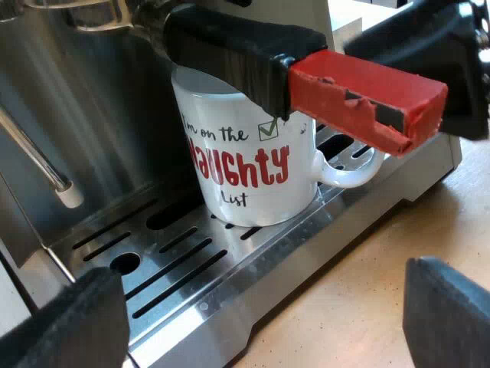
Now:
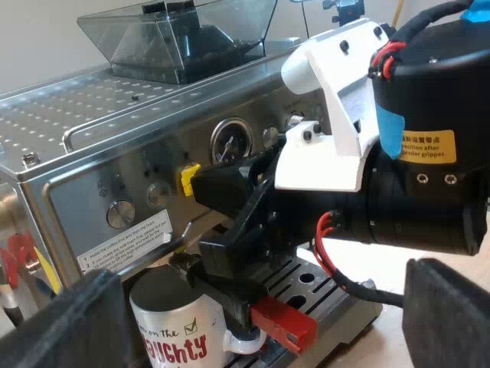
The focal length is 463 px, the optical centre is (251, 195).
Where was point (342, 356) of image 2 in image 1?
[401, 220]
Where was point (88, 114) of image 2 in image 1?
out of view
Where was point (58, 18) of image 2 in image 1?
out of view
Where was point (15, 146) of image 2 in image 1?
out of view
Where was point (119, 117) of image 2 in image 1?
out of view
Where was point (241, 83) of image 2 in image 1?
out of view
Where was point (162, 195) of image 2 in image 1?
out of view
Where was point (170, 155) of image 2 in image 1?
out of view
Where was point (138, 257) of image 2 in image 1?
out of view
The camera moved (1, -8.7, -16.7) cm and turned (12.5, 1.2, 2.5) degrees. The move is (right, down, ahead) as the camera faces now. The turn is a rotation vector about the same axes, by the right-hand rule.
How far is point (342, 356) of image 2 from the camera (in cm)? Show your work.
In image 1: (401, 220)
Lens distortion: small
Without the rotation = (401, 220) rotated by (-12.5, -1.2, -2.5) degrees = (399, 317)
Parallax in x = 399 - 342 = 57 px
Pixels from centre = 399 - 251 = 148 px
Depth = (focal length × move right - pixels from centre × move ahead) / parallax = (463 × 1 - 148 × (-16.7)) / 57 = (463 - (-2471.6)) / 57 = 2934.6 / 57 = 51.5 cm
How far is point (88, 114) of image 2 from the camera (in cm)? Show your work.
In image 1: out of view, so can't triangulate
Depth ≈ 35.5 cm
